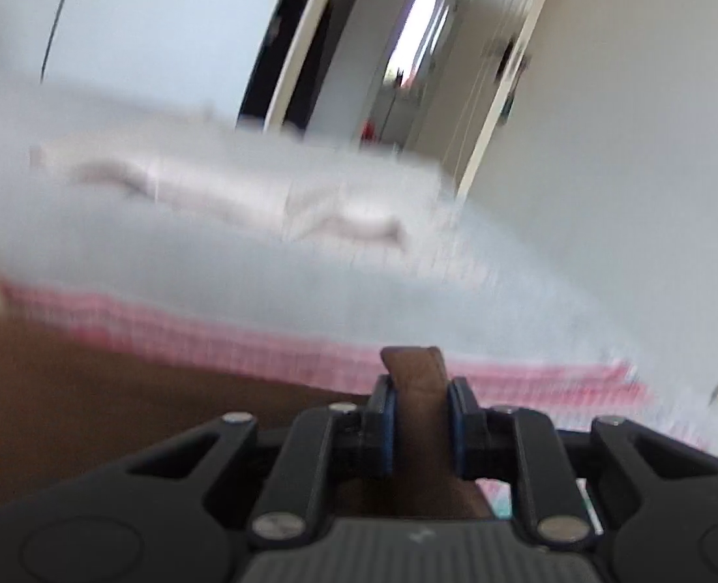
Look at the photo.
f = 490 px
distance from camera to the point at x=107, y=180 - 0.431 m
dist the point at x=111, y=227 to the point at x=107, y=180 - 0.114 m
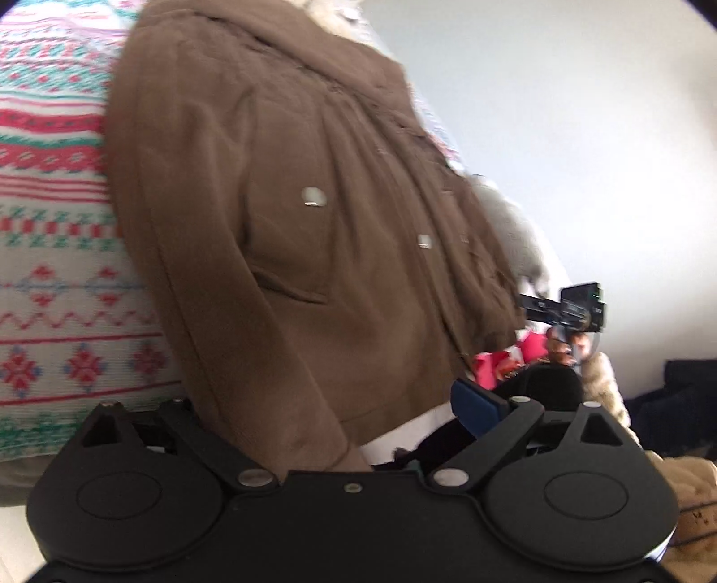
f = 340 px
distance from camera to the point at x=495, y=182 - 1.357 m
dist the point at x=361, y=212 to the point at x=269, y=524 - 0.239 m
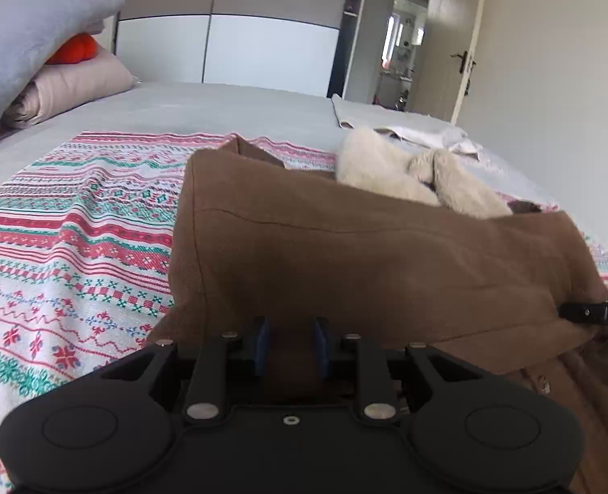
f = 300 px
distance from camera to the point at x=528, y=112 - 1.197 m
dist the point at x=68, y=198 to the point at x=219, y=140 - 0.260 m
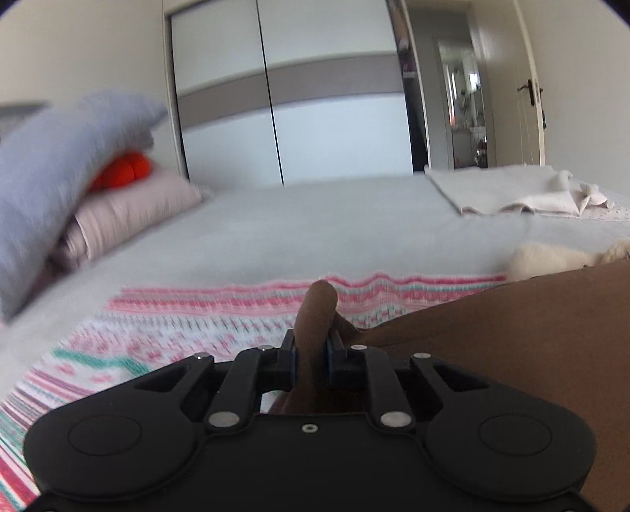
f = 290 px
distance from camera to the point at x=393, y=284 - 0.262 m
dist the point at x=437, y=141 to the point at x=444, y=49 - 1.234 m
